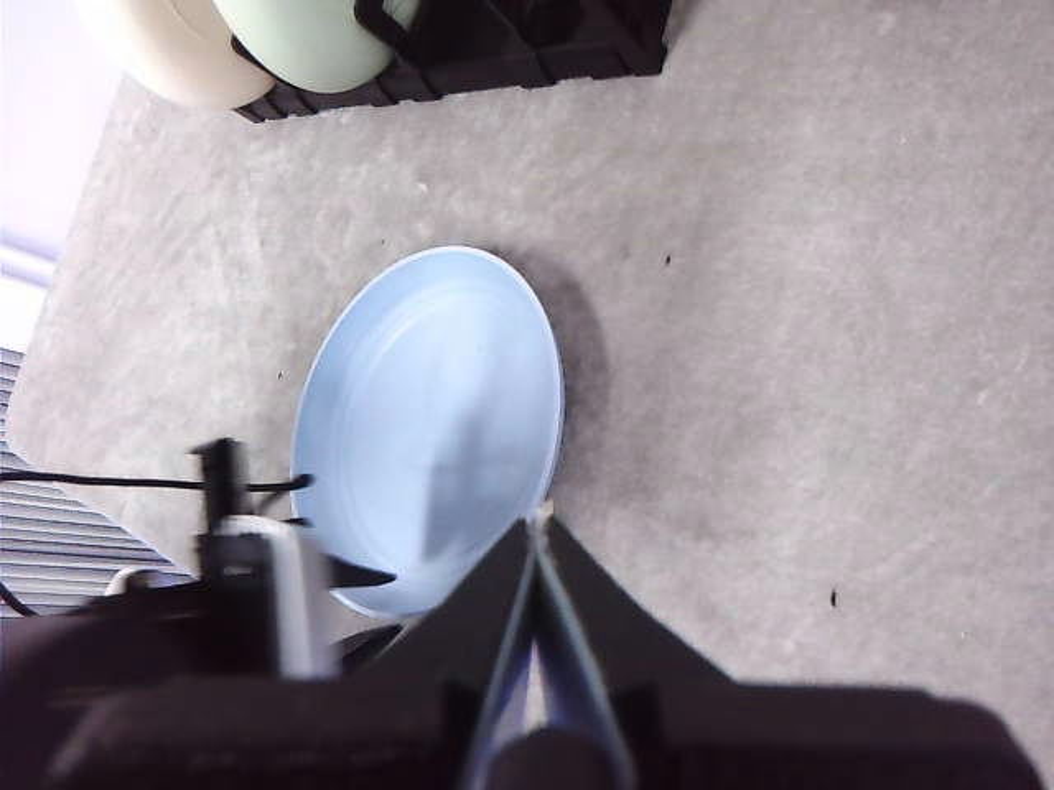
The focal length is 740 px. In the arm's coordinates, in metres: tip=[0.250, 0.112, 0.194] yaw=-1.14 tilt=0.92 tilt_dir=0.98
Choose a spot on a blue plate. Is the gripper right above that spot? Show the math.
Blue plate: pixel (432, 412)
Spot straight below the gripper: (820, 618)
Gap right in the image: about -0.202 m
Gap up in the image: about 0.120 m
Image right, in the arm's axes = (cos(yaw), sin(yaw)) = (cos(-1.14), sin(-1.14)) = (0.418, -0.909)
Image up, in the arm's axes = (-sin(yaw), cos(yaw)) = (0.909, 0.418)
Move = gap right * image right + gap up * image up = -0.202 * (0.418, -0.909) + 0.120 * (0.909, 0.418) = (0.025, 0.234) m
Goal = tip + move = (0.250, 0.112) + (0.025, 0.234) = (0.275, 0.346) m
Length of the move = sqrt(0.025^2 + 0.234^2) = 0.235 m
Lined up (within 0.02 m)? 0.235 >= 0.02, so no
